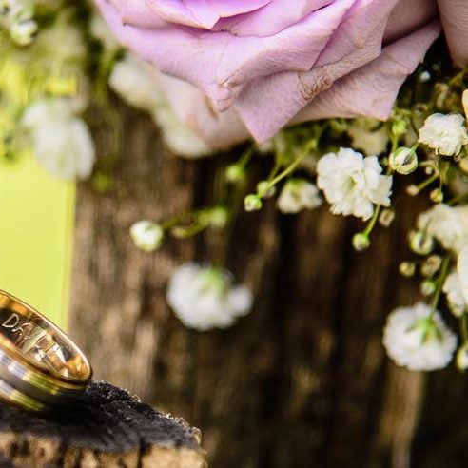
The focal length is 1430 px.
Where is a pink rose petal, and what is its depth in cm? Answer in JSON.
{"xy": [373, 82], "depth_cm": 18.8}
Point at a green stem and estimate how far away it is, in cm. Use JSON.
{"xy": [439, 284], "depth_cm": 20.7}
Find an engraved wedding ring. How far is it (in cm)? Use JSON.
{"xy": [11, 350], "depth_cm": 17.9}
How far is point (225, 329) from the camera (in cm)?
25.4
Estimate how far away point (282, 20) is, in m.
0.183
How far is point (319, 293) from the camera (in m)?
0.248
